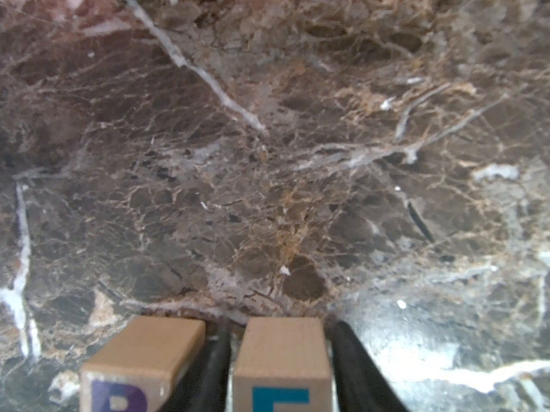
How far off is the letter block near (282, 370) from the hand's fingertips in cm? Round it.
Roughly 2 centimetres.
